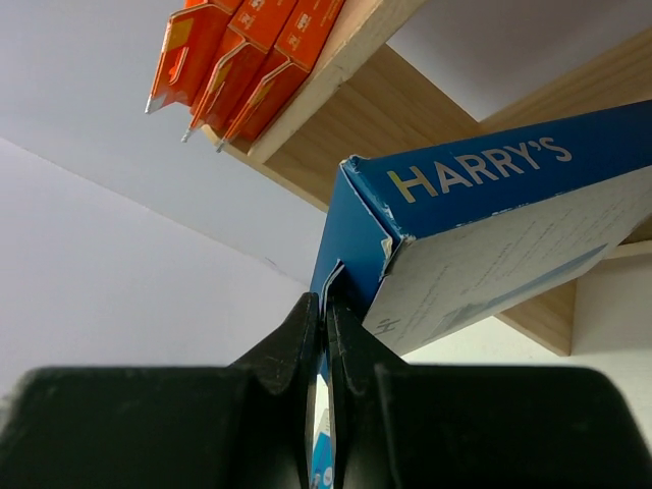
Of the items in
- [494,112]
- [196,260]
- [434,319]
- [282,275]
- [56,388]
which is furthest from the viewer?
[282,275]

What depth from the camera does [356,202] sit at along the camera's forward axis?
0.111 m

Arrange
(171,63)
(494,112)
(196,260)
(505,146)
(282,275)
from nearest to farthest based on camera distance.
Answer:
(505,146) < (171,63) < (494,112) < (196,260) < (282,275)

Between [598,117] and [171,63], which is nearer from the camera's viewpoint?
[598,117]

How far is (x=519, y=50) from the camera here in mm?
394

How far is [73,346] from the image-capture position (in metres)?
0.800

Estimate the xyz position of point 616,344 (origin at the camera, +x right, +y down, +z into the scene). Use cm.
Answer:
(31.2, 10.9, 42.3)

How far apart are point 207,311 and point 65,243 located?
1.096 ft

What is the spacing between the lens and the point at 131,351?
852mm

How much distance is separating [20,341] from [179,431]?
0.940 metres

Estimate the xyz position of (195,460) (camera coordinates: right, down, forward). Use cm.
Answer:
(-1.0, 1.7, 3.1)

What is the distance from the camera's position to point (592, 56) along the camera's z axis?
0.371 metres

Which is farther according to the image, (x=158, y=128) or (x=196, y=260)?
(x=196, y=260)

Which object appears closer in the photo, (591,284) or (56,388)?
(56,388)

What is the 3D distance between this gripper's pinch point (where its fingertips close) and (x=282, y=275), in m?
0.949

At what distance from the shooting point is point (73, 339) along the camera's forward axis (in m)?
0.803

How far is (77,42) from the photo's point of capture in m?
0.574

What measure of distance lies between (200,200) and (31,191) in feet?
1.149

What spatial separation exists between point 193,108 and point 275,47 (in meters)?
0.087

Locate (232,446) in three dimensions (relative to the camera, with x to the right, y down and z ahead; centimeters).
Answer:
(-0.9, 1.9, 3.7)

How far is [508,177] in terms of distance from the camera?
0.386 feet

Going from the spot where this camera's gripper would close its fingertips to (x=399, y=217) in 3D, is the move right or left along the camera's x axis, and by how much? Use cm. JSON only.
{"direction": "right", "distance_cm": 2.2}

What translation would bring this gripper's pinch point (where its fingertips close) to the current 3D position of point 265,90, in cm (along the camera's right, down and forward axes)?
(-3.1, -10.7, 8.1)

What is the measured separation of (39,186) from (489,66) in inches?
35.07

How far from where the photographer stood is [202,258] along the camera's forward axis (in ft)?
3.240

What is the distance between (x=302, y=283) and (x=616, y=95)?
881mm

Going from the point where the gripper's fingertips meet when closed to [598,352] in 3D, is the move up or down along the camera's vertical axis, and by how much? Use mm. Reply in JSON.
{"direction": "down", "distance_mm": 102}
